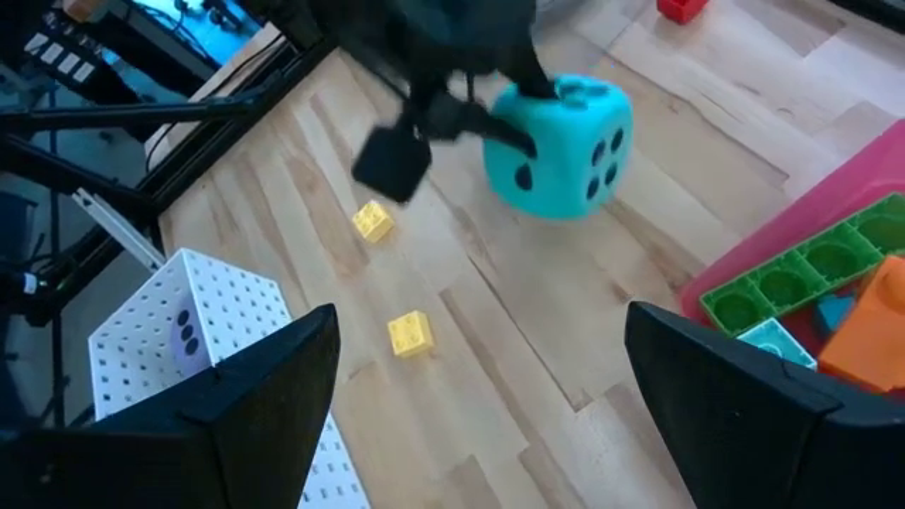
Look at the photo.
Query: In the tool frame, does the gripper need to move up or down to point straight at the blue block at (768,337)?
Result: down
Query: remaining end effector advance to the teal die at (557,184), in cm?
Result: 20.4 centimeters
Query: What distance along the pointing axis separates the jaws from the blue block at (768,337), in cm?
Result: 13.1 centimeters
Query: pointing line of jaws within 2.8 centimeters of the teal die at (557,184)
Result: no
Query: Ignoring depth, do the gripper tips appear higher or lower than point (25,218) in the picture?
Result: lower
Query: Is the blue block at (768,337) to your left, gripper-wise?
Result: no
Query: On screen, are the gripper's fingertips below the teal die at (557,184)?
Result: yes
